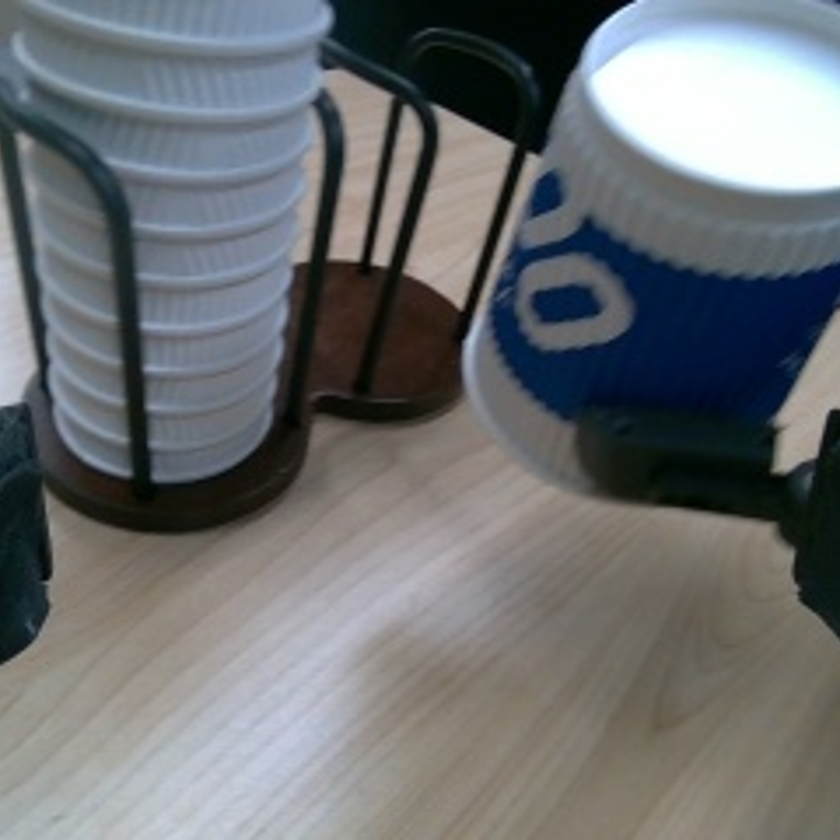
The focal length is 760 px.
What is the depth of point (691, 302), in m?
0.138
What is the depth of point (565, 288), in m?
0.151
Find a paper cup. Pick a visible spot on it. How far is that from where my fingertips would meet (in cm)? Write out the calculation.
Where the fingertips would meet: at (410, 433), depth ≈ 11.2 cm
Paper cup: at (747, 117), depth ≈ 13.2 cm
Ahead = object depth − fingertip depth = 13.2 − 11.2 = 2.0 cm
Right of the fingertips ≈ 6.1 cm
Down from the fingertips ≈ -5.5 cm
Straight-line distance = √(ahead² + right² + down²) = √(2.0² + 6.1² + (-5.5)²) = 8.5 cm
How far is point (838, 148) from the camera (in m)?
0.127
